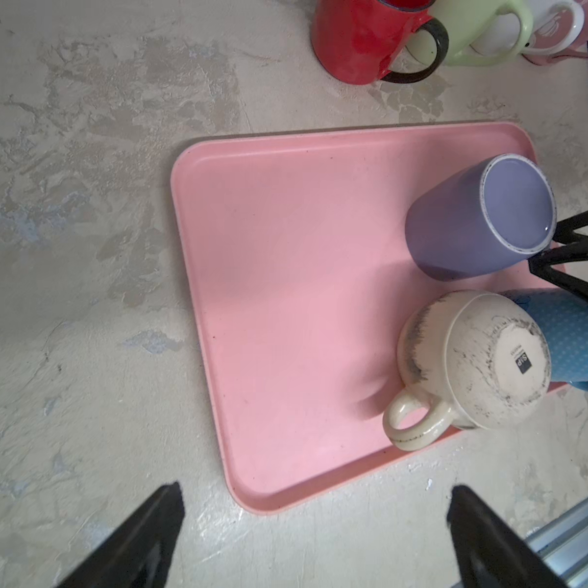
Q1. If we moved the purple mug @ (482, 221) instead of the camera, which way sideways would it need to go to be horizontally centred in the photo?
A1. left

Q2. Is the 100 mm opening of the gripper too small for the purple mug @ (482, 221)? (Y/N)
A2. N

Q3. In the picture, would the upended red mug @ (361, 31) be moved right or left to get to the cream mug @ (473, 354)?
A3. right

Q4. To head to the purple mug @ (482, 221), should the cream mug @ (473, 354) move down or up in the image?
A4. up

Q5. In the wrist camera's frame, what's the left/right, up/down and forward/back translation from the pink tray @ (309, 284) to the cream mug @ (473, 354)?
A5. right 110 mm, down 43 mm and back 61 mm

